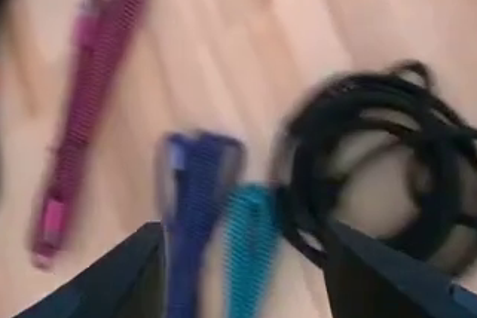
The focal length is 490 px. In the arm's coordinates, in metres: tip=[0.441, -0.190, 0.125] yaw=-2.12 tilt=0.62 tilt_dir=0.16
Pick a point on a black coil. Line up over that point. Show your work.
Black coil: pixel (407, 177)
Where the gripper would land: (341, 225)
Gap right in the image ~ 0.028 m
Gap up in the image ~ 0.021 m
Image right, in the arm's axes = (cos(yaw), sin(yaw)) = (cos(-2.12), sin(-2.12)) = (-0.522, -0.853)
Image up, in the arm's axes = (-sin(yaw), cos(yaw)) = (0.853, -0.522)
Move = gap right * image right + gap up * image up = 0.028 * (-0.522, -0.853) + 0.021 * (0.853, -0.522) = (0.003, -0.035) m
Goal = tip + move = (0.441, -0.190) + (0.003, -0.035) = (0.444, -0.225) m
Length of the move = sqrt(0.003**2 + (-0.035)**2) = 0.035 m
Lined up to begin with (within 0.02 m)? 0.035 >= 0.02, so no
